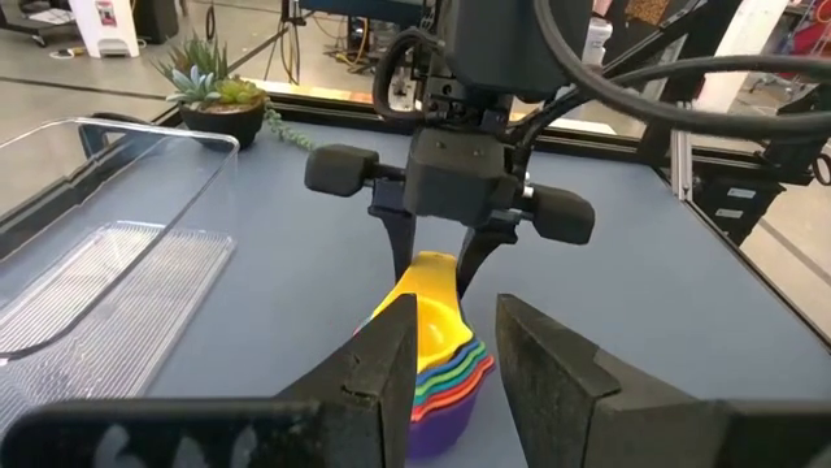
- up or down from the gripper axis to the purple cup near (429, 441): down
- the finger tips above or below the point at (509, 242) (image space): below
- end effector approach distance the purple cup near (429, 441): 3.6 inches
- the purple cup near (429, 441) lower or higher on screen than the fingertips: lower
